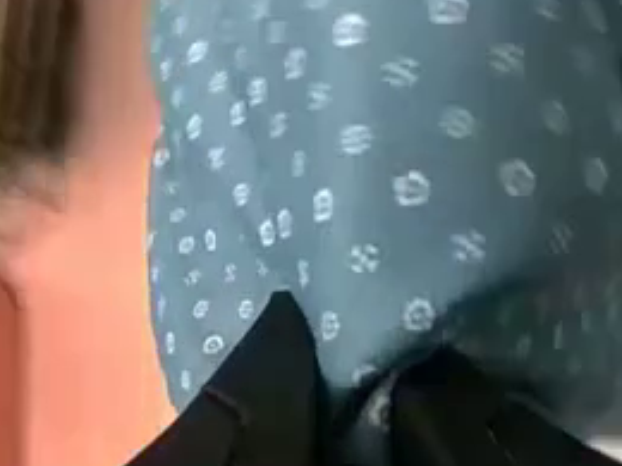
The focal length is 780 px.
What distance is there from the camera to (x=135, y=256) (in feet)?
1.273

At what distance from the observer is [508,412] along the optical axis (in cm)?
7.4

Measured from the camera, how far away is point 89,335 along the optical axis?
40.5 centimetres

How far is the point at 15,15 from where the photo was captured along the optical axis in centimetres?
31.7

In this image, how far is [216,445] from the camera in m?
0.066

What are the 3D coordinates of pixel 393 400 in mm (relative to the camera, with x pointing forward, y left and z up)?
(78, -8, -17)

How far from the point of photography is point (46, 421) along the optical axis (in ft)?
1.391

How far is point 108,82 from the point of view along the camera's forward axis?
369 millimetres

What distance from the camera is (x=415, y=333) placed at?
8.2cm

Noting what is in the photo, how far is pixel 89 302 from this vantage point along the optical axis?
400 mm

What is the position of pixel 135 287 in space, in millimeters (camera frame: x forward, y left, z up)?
(392, 90, -28)

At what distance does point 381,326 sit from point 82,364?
35.8 centimetres

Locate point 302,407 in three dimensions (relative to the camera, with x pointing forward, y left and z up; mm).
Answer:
(74, 1, -16)
